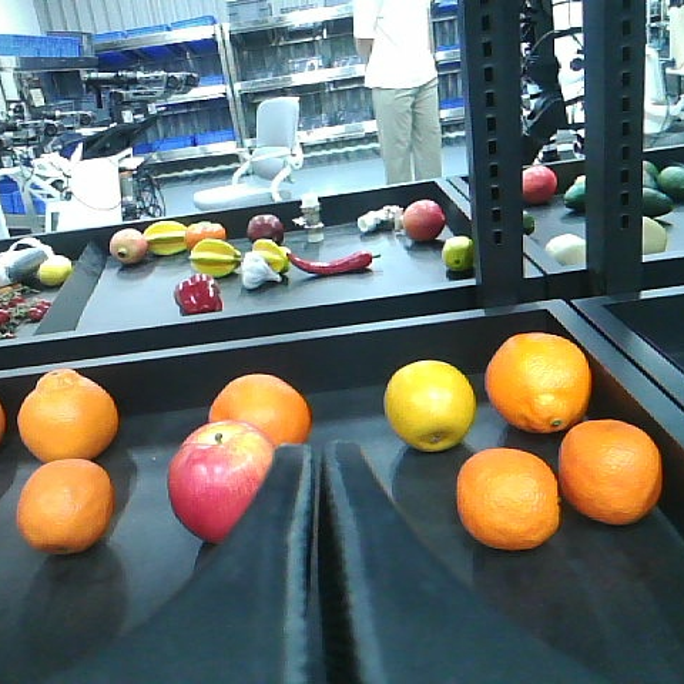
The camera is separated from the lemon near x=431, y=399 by 63 cm.
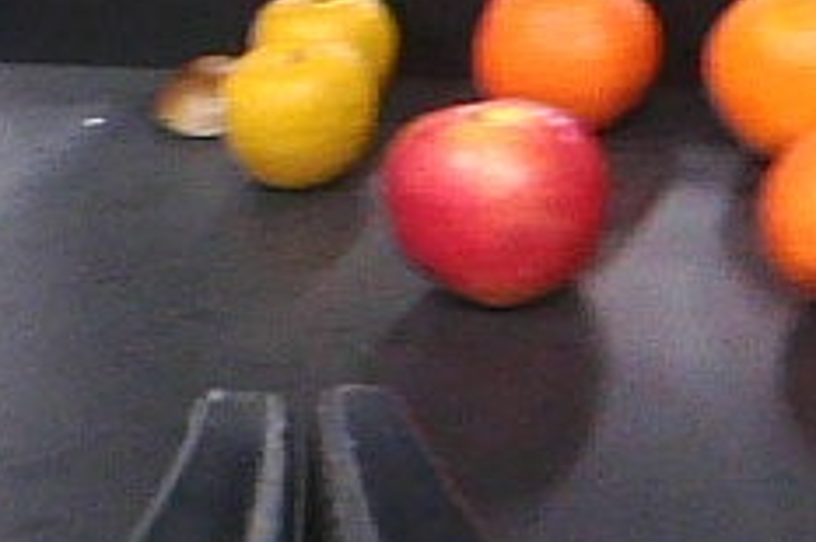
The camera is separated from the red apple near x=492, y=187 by 72 cm.
